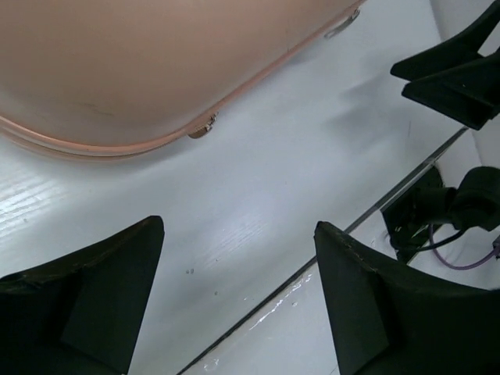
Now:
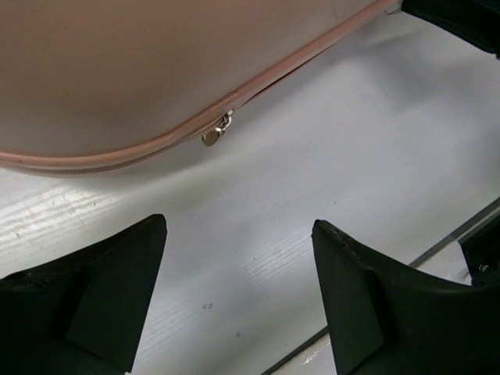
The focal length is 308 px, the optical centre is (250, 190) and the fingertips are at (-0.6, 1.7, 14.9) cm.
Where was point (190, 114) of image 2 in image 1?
[195, 115]
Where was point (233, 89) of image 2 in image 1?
[222, 98]
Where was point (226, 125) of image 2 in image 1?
[213, 123]
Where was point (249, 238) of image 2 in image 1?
[220, 214]
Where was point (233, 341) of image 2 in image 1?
[211, 298]
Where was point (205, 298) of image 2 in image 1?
[187, 264]
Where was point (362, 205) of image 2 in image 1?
[306, 183]
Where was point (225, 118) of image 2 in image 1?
[213, 118]
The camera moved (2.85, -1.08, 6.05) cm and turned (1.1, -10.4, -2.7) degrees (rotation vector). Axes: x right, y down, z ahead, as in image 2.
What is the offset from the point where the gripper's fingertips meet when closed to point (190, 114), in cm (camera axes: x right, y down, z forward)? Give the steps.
In image 1: (195, 115)
Lens distortion: small
Corrected for the turn = (195, 115) rotated by (-1.1, 10.4, 2.7) degrees = (255, 121)
Shift in x = 255 − 190 = 65 px
Pixels from centre = 255 − 250 = 5 px
Depth = (focal length × move right − pixels from centre × move ahead) ÷ shift = (308 × 2.85 − 5 × 6.05) ÷ 65 = (877.8 − 30.25) ÷ 65 = 847.55 ÷ 65 = 13.0 cm
Right of the camera = (x − centre x) × depth ÷ focal length = (190 − 250) × 13.0 ÷ 308 = -2.5 cm
Down from the camera = (y − centre y) × depth ÷ focal length = (114 − 190) × 13.0 ÷ 308 = -3.2 cm
Offset = (right, down, depth) − fingertips = (-2.5, -3.2, 13.0) − (-0.6, 1.7, 14.9) = (-1.9, -4.9, -1.9) cm
Between the fingers? no
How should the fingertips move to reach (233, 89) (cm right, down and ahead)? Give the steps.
In image 1: (222, 98)
Lens distortion: small
Corrected for the turn = (222, 98) rotated by (-1.1, 10.4, 2.7) degrees = (282, 104)
Shift in x = 282 − 233 = 49 px
Pixels from centre = 282 − 250 = 32 px
Depth = (focal length × move right − pixels from centre × move ahead) ÷ shift = (308 × 2.85 − 32 × 6.05) ÷ 49 = (877.8 − 193.6) ÷ 49 = 684.2 ÷ 49 = 14.0 cm
Right of the camera = (x − centre x) × depth ÷ focal length = (233 − 250) × 14.0 ÷ 308 = -0.8 cm
Down from the camera = (y − centre y) × depth ÷ focal length = (89 − 190) × 14.0 ÷ 308 = -4.6 cm
Offset = (right, down, depth) − fingertips = (-0.8, -4.6, 14.0) − (-0.6, 1.7, 14.9) = (-0.2, -6.3, -0.9) cm
Between the fingers? no
